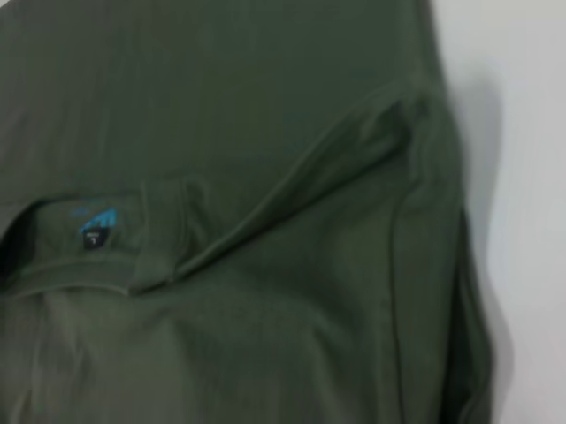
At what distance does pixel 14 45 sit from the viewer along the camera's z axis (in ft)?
1.67

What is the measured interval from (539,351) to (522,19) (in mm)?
162

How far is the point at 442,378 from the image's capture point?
0.23 meters

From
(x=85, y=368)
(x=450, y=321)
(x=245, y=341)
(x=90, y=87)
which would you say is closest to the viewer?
(x=450, y=321)

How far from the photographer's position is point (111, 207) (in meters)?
0.37

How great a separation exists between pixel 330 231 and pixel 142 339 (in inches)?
5.17

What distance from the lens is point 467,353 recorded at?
0.23 meters

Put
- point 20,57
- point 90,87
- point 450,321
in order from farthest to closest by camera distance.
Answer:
point 20,57 > point 90,87 > point 450,321

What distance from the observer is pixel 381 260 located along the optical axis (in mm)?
256

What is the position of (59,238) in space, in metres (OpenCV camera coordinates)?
(-0.162, 0.018, 0.382)

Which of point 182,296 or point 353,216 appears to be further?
point 182,296

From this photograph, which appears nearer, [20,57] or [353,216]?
[353,216]

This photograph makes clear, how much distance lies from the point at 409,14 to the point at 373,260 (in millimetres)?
143

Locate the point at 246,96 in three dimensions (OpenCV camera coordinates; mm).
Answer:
(-27, -75, 341)

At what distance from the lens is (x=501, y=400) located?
0.711ft

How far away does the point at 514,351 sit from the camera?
0.22 meters

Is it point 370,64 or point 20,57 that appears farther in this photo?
point 20,57

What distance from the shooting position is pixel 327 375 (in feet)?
0.81

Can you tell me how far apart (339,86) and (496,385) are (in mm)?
177

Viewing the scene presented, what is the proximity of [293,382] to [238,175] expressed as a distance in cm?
12.8

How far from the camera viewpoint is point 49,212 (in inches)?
15.65

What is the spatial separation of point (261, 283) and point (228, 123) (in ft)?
0.37

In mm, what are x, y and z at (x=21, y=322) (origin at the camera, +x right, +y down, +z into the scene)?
(-183, 75, 371)
